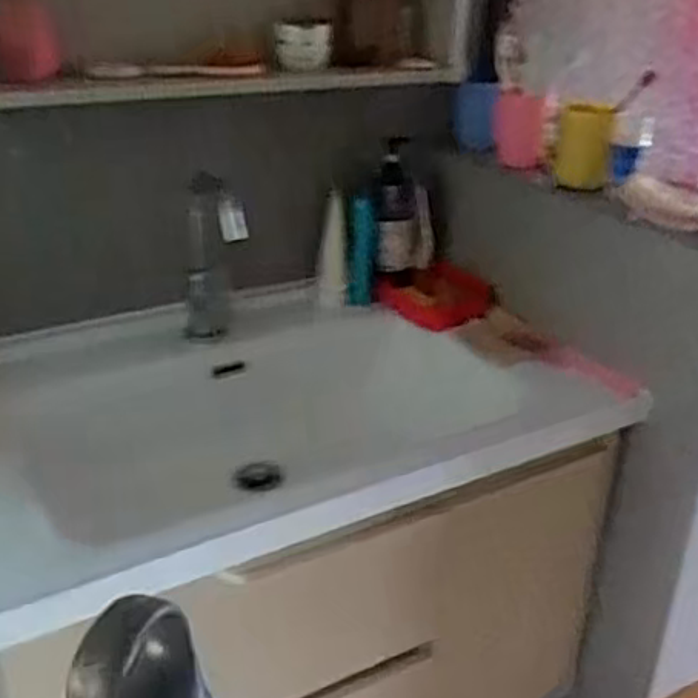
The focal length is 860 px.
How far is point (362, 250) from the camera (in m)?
1.267
